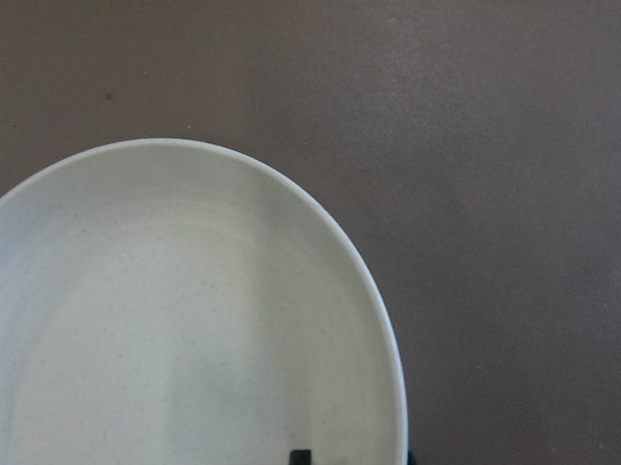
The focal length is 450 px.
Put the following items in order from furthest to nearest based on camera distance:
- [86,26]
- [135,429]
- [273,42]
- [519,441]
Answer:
1. [86,26]
2. [273,42]
3. [135,429]
4. [519,441]

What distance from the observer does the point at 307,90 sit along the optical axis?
0.646ft

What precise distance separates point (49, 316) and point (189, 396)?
7.2cm

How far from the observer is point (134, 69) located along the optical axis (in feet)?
0.718

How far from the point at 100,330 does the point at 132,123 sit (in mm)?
96

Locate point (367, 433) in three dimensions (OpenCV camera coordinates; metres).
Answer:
(0.018, 0.066, 0.147)

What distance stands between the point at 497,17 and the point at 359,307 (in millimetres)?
135

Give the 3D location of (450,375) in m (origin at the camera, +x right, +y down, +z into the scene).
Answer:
(0.049, 0.051, 0.159)

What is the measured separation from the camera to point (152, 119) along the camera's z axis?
8.26 inches

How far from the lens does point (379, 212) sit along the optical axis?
178 mm

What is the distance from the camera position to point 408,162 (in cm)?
18.0

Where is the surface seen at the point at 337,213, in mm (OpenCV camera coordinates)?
(10, -7, 181)

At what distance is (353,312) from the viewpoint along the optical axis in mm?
154

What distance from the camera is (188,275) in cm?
18.2

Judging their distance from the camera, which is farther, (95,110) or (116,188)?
(95,110)

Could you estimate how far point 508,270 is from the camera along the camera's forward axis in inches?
6.42

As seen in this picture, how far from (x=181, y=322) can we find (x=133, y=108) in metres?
0.107

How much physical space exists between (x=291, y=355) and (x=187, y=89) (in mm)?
131

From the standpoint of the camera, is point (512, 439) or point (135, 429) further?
point (135, 429)

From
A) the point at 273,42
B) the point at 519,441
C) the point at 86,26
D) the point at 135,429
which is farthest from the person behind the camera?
the point at 86,26

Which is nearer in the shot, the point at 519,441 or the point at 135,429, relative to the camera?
the point at 519,441

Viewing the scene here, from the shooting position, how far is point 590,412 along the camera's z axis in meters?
0.148
